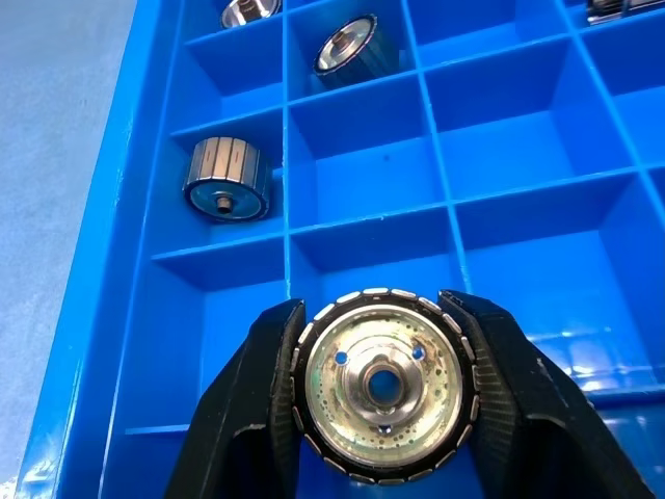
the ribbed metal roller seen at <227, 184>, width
2.9 cm.
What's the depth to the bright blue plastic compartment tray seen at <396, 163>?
16.5 cm.
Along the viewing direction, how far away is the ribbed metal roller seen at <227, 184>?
14.6 cm.
